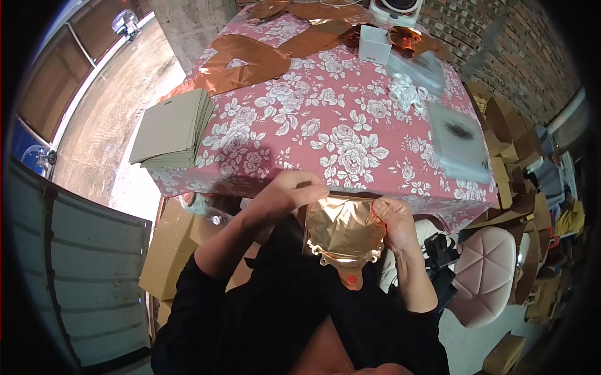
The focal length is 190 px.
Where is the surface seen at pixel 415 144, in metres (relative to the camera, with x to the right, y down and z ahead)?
(0.257, -0.085, 0.386)

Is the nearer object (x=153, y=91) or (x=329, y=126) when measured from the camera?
(x=329, y=126)

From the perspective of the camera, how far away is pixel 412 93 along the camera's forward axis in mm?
414

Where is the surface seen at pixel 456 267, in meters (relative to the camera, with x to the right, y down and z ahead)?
(0.664, 0.378, 0.574)

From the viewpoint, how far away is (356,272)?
0.274 m

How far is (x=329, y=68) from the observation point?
46.2 centimetres

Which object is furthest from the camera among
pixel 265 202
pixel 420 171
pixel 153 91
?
pixel 153 91

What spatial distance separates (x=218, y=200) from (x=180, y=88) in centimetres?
41.2

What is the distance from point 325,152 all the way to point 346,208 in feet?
0.419

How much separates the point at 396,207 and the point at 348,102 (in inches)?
10.55

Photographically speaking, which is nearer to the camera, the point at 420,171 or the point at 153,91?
the point at 420,171

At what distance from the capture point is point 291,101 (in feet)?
1.382

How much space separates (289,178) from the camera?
0.929ft

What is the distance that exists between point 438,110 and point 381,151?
0.270 m

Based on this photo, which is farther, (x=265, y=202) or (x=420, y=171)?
(x=420, y=171)

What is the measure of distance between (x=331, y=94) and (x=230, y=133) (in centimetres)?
25.3

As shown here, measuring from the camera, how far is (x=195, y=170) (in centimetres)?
37.0

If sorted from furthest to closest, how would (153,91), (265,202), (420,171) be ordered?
(153,91) > (420,171) > (265,202)

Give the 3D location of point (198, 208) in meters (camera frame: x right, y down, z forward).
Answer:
(-0.421, 0.109, 0.682)

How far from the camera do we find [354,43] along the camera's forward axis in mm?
520

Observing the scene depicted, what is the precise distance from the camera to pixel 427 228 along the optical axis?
0.634 meters

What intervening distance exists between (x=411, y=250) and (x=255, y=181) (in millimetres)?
322

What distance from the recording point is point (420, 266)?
28.1 cm
